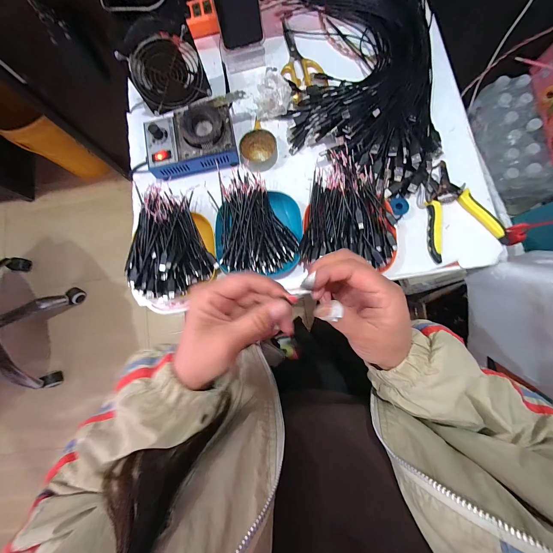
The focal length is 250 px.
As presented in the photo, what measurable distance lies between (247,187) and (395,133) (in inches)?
9.71

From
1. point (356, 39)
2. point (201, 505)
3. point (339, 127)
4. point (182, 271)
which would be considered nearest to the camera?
point (201, 505)

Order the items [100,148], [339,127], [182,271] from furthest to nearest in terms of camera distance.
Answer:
[100,148], [339,127], [182,271]

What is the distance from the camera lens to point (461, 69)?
0.65 metres

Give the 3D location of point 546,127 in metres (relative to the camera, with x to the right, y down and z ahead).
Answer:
(0.734, -0.405, 0.680)

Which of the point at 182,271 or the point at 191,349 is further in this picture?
the point at 182,271

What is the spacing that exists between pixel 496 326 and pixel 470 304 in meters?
0.07

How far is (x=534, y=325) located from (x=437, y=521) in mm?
314

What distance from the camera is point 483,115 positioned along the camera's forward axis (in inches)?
30.23

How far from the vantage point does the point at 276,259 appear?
0.37 m

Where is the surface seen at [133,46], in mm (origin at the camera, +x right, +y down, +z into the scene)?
(-215, -345, 375)

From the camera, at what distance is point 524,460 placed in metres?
0.20

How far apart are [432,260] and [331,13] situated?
0.50m

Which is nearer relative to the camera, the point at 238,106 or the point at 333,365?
the point at 333,365

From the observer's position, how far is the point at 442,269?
390 mm

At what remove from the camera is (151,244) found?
0.38 m

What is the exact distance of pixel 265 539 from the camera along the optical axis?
0.515 ft

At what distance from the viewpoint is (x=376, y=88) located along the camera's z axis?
413 mm

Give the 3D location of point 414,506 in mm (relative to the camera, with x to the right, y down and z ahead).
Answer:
(91, 152, 165)

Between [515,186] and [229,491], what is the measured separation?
1.01 m

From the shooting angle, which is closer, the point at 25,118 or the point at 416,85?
the point at 416,85

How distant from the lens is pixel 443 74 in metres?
0.44
